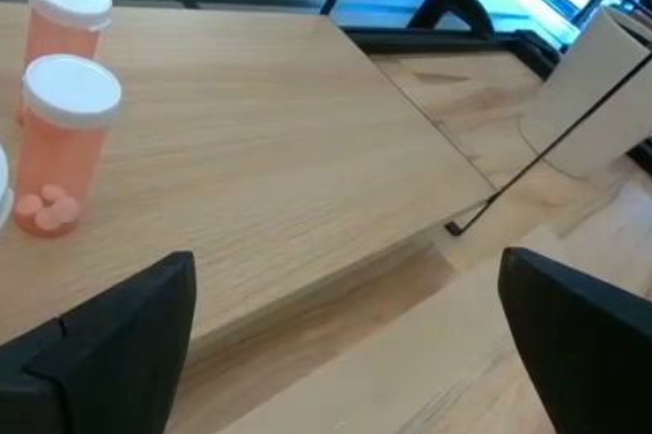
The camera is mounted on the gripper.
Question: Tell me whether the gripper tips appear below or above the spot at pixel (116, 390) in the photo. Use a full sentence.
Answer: In the photo, the gripper tips are above the spot at pixel (116, 390).

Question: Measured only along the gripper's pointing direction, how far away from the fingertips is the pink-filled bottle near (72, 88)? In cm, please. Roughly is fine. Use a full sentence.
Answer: Along the gripper's pointing direction, the pink-filled bottle near (72, 88) lies ahead of the fingertips by 5 cm.

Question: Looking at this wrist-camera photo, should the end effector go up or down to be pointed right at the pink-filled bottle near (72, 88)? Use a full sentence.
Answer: Judging by the wrist camera, the tool tip reaches alignment with the pink-filled bottle near (72, 88) by moving up.

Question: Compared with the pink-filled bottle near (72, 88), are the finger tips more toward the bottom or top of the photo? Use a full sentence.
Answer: The finger tips are nearer the bottom of the photo than the pink-filled bottle near (72, 88).

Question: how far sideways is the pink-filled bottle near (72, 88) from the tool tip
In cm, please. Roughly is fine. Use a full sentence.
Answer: For the fingers to line up with the pink-filled bottle near (72, 88), the hand should shift 7 cm left.

